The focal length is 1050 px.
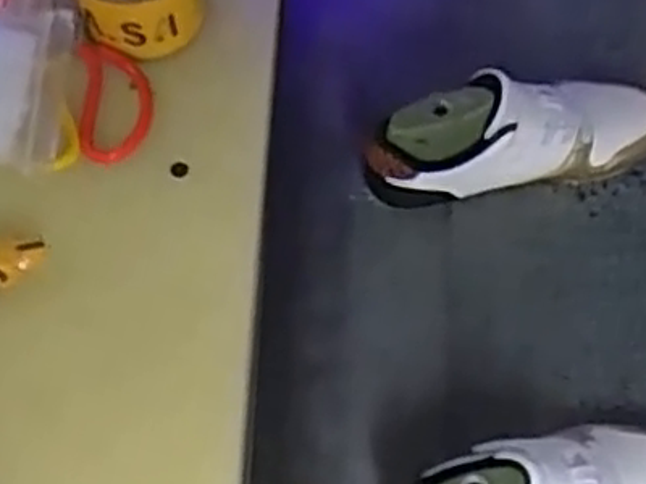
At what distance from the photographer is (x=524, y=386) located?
693mm

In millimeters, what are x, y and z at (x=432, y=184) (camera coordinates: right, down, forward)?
(75, -40, 729)

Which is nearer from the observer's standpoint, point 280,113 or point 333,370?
point 333,370

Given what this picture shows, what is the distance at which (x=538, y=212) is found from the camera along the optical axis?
2.476ft

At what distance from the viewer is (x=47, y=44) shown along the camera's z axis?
70.8 centimetres

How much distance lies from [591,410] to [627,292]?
89mm

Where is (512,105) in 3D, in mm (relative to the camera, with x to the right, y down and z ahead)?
(127, -91, 703)

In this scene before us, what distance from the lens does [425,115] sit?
0.697 meters

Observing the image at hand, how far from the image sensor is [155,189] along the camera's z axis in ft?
2.267

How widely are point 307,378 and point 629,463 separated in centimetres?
21.0

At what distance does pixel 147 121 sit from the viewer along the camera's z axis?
73.2 cm

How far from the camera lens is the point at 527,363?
2.296 feet

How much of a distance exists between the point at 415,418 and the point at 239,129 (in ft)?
0.748

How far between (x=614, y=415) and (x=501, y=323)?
94mm

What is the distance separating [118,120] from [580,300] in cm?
34.9

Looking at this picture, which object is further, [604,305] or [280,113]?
[280,113]

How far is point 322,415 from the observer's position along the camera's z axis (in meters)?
0.691

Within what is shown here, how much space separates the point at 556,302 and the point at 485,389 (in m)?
0.080

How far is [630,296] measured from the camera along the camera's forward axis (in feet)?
2.345

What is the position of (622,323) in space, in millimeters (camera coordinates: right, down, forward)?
(201, 55, 706)
